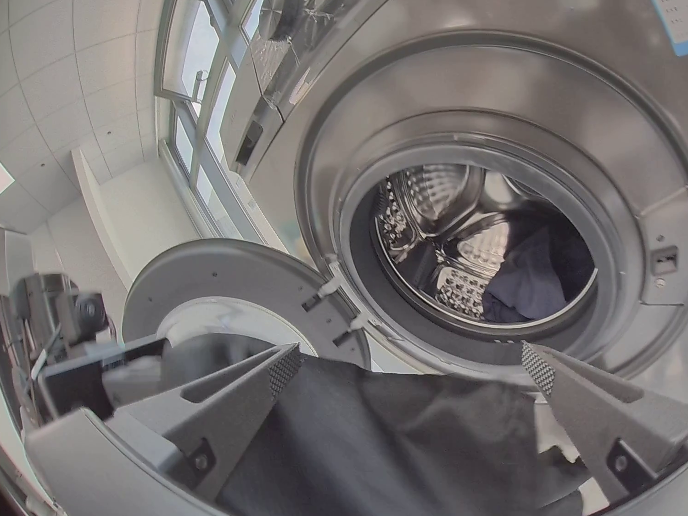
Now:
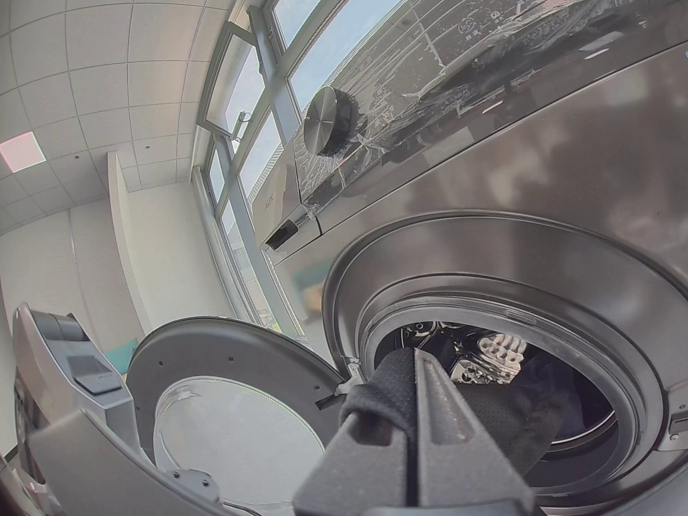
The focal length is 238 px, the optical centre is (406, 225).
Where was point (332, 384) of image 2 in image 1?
[315, 284]
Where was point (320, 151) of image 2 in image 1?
[272, 36]
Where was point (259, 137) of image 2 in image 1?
[220, 92]
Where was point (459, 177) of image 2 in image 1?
[394, 16]
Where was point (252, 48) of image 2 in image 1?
[201, 3]
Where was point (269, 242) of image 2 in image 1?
[238, 159]
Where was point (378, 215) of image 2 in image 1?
[331, 78]
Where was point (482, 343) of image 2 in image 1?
[462, 246]
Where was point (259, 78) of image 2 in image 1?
[211, 32]
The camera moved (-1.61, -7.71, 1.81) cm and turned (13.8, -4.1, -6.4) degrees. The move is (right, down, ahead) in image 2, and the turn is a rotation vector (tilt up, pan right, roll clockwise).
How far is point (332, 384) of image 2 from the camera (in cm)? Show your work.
In image 1: (315, 284)
Lens distortion: too large to triangulate
Depth ~ 29.4 cm
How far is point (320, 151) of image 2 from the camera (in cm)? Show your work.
In image 1: (272, 36)
Lens distortion: too large to triangulate
Depth ~ 18.3 cm
